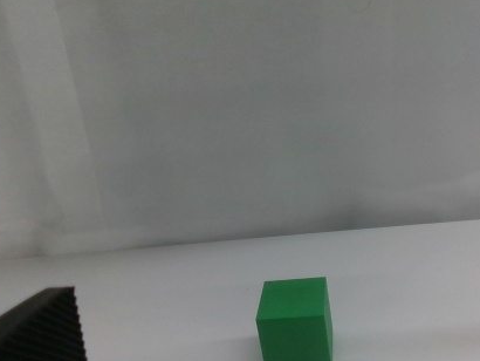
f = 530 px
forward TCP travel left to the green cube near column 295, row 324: 21.6 centimetres.
